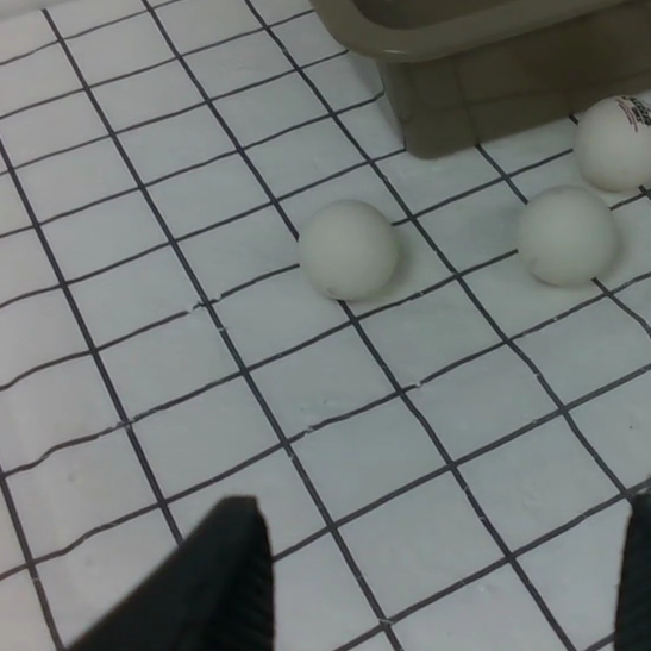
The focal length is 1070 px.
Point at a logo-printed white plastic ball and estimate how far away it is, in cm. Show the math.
Location: (620, 132)
Opposite edges: (609, 98), (632, 188)
Apparent size = √((632 - 609)² + (188 - 98)²) = 93 px
True size ≈ 3.9 cm
Depth = focal length × true size / apparent size = 1070 × 3.9 / 93 = 44.9 cm
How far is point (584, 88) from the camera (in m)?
0.487
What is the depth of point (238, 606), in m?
0.100
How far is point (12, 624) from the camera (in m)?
0.356
